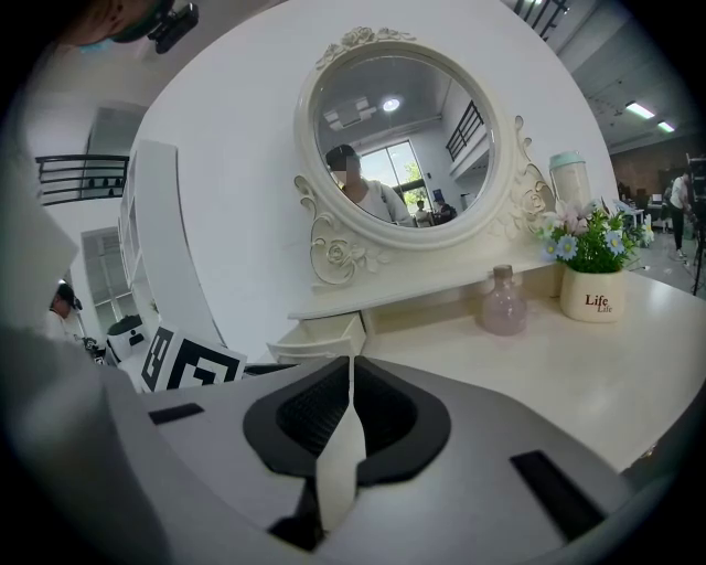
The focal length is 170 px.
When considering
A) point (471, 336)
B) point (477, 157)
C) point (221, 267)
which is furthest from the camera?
point (221, 267)

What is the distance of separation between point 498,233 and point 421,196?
197 mm

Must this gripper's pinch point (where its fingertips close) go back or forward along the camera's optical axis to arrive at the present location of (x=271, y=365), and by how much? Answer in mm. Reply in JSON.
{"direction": "forward", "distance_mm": 110}

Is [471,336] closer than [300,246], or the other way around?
[471,336]

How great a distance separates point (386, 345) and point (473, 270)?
0.717 feet

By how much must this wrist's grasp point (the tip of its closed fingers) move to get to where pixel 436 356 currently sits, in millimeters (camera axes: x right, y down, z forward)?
(132, 67, 122)

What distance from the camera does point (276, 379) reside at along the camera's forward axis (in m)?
0.07

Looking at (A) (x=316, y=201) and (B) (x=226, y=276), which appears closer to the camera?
(A) (x=316, y=201)

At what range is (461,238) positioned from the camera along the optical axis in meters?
0.32

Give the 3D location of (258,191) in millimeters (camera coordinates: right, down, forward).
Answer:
(-308, -280, 456)

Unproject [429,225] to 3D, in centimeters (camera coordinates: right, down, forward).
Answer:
(17.0, -12.2, 35.4)

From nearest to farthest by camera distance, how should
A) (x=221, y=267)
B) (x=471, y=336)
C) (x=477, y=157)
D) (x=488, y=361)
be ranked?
(x=488, y=361), (x=471, y=336), (x=477, y=157), (x=221, y=267)

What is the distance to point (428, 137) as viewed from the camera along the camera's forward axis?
316 millimetres

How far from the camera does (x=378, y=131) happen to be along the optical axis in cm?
33.8

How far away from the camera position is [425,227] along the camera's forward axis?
13.27 inches

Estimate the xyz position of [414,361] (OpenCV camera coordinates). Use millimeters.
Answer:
(92, 129, 237)

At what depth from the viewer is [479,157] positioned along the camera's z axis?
11.66 inches

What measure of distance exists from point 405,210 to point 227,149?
689 millimetres

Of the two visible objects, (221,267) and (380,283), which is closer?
(380,283)

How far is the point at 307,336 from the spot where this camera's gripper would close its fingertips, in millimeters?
253

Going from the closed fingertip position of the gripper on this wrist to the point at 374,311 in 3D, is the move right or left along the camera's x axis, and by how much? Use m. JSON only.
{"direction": "right", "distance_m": 0.047}

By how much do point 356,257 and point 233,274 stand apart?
1.728 ft

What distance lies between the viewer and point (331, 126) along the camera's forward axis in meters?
0.35

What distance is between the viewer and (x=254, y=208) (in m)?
0.48

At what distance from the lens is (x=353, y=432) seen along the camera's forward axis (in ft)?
0.50

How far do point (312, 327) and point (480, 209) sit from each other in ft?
1.46

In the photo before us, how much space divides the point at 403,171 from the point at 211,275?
2.826ft
